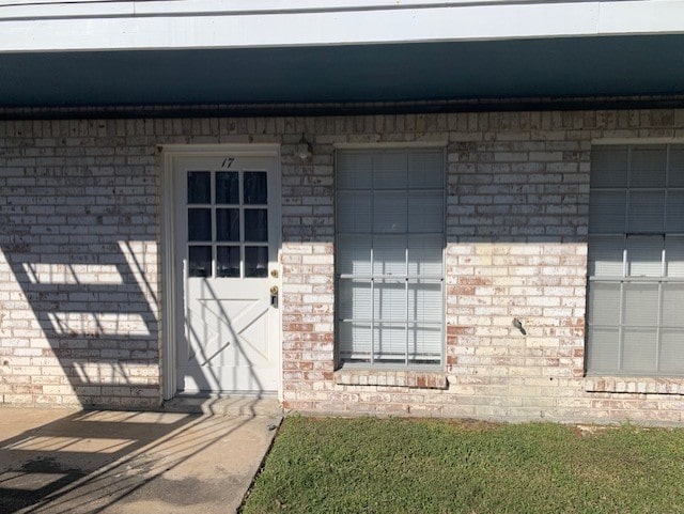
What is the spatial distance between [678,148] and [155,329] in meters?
4.68

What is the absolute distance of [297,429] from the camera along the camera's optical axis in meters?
4.32

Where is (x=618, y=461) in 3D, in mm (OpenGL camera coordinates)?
(1928, -1425, -3787)

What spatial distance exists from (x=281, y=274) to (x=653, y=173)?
3.22 m

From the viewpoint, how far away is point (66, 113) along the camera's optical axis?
4680mm

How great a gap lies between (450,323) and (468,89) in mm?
1874

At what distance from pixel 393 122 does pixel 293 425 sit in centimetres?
262

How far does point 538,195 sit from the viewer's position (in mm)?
4438

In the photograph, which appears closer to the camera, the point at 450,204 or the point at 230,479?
the point at 230,479

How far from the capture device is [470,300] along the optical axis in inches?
178

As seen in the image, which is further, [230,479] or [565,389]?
[565,389]

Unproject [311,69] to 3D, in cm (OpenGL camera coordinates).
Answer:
(-19, 118, -342)

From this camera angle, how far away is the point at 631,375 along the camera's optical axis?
4594 millimetres

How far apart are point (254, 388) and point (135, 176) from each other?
216 centimetres

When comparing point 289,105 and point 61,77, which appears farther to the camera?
point 289,105

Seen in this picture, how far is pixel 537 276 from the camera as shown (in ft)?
14.6

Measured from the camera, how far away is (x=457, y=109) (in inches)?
174

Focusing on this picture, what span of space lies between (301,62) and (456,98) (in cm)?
165

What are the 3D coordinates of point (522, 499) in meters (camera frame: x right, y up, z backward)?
(1.09, -1.47, -3.29)

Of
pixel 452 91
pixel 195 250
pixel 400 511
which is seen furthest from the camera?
pixel 195 250

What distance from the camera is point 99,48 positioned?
114 inches

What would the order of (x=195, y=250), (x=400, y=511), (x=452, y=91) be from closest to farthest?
(x=400, y=511) < (x=452, y=91) < (x=195, y=250)

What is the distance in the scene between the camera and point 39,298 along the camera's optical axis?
4844 mm
